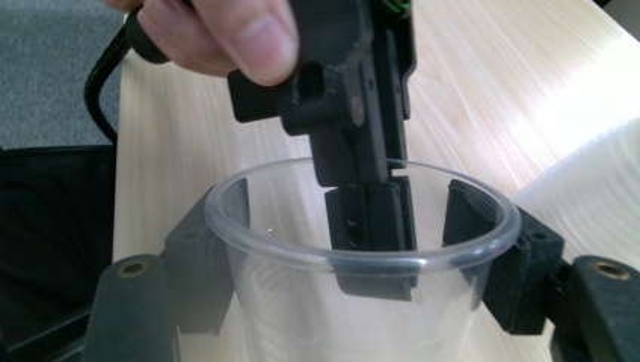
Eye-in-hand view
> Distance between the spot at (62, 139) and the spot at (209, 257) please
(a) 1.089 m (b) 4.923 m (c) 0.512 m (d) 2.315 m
(a)
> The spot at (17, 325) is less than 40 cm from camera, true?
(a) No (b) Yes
(b)
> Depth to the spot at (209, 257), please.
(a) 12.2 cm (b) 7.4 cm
(b)
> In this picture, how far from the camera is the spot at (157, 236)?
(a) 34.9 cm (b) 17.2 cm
(b)
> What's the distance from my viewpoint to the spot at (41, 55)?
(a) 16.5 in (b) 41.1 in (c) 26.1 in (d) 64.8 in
(b)
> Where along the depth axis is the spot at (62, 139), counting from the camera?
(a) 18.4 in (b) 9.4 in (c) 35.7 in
(c)
